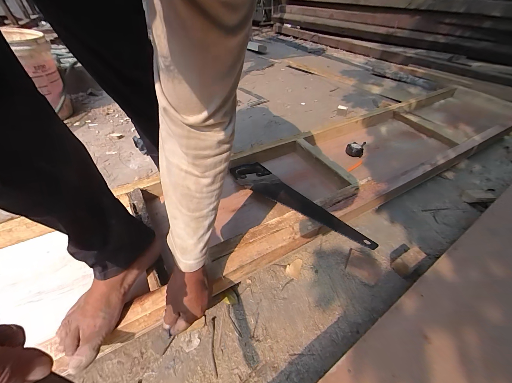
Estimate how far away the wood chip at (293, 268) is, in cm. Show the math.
Edge pixels: (296, 258), (296, 279)
True size ≈ 5.4 cm
Size in pixels = 279 − 258 = 21 px
Focal length ≈ 220 px
Depth = focal length × true size / size in pixels = 220 × 5.4 / 21 = 56.6 cm
